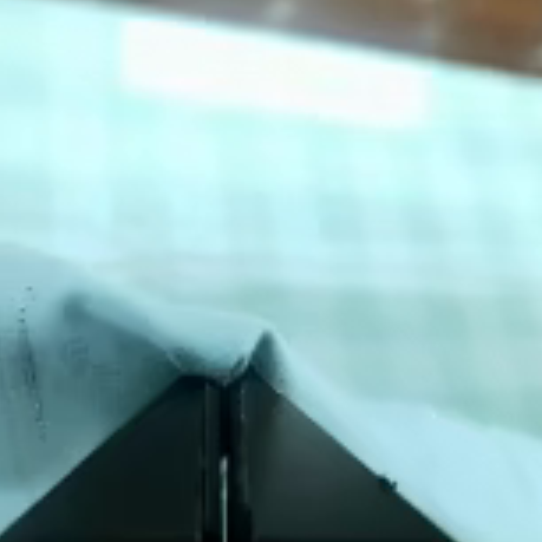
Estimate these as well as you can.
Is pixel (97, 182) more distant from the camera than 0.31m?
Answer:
Yes
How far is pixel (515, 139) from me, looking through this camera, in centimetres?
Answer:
73.1
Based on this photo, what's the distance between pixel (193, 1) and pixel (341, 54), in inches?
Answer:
5.0
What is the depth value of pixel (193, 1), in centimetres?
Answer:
61.1
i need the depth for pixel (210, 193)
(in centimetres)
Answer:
56.2
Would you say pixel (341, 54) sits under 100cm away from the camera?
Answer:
Yes
